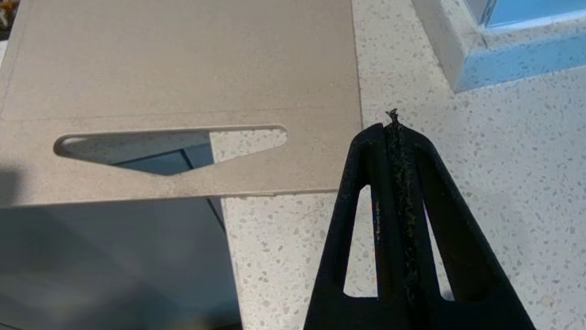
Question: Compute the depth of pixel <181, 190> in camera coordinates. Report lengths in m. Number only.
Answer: 0.335

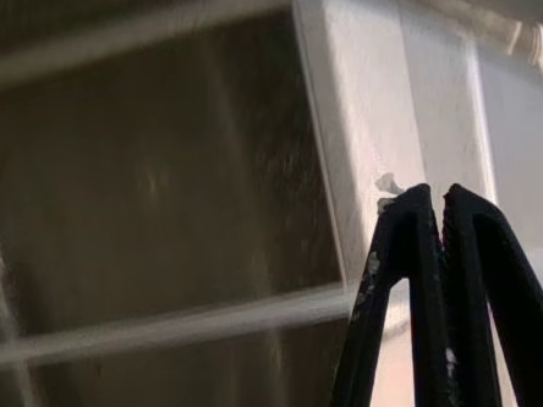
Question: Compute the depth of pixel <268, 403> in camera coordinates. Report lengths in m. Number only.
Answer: 0.412

